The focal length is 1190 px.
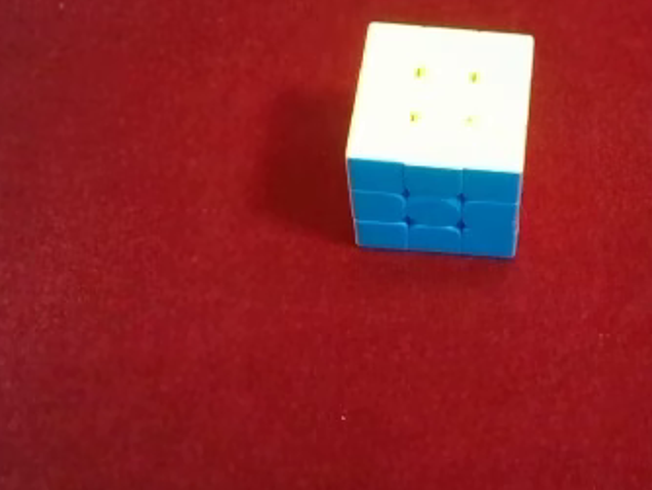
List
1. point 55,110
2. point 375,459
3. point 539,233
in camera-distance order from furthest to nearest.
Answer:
point 55,110 → point 539,233 → point 375,459

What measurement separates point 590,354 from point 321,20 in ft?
0.56

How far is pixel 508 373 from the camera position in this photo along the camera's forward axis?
1.270 ft

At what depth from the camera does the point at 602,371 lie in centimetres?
38.5

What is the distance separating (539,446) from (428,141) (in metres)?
0.10

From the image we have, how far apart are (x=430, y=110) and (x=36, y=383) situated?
0.505 ft

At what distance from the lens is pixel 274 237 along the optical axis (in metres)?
0.42

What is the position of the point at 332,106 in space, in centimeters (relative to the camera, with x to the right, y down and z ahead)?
(0.2, -5.2, 44.6)

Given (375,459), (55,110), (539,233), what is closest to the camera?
(375,459)

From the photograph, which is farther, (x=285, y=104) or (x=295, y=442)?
(x=285, y=104)

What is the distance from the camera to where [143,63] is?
18.14 inches

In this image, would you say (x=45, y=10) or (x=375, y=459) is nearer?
(x=375, y=459)

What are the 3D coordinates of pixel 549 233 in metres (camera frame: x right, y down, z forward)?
(0.078, -0.004, 0.413)

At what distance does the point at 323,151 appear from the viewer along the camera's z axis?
43.5cm

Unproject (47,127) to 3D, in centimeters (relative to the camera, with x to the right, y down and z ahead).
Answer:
(-10.2, -4.3, 44.8)

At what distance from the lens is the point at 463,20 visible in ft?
1.52

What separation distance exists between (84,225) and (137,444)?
8.5 centimetres

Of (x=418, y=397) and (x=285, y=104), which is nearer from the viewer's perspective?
(x=418, y=397)

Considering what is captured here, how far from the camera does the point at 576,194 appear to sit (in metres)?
0.42

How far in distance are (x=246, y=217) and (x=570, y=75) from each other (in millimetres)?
136

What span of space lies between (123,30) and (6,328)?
131mm

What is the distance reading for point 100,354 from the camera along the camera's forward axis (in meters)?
0.40

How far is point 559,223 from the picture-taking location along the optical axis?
415mm
